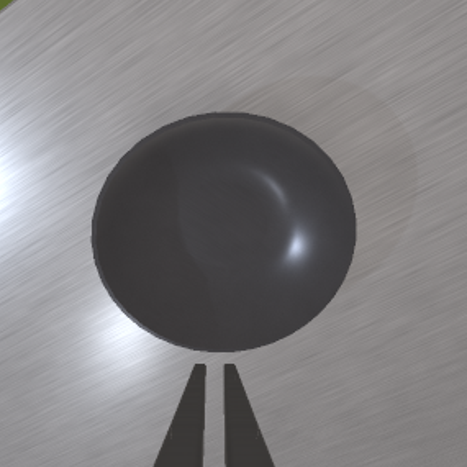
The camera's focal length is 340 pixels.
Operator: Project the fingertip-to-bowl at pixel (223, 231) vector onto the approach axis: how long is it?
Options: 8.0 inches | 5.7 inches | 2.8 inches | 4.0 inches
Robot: 5.7 inches
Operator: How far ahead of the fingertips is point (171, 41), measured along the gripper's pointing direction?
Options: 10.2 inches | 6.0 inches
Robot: 6.0 inches
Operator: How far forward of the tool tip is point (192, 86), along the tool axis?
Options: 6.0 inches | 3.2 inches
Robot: 6.0 inches
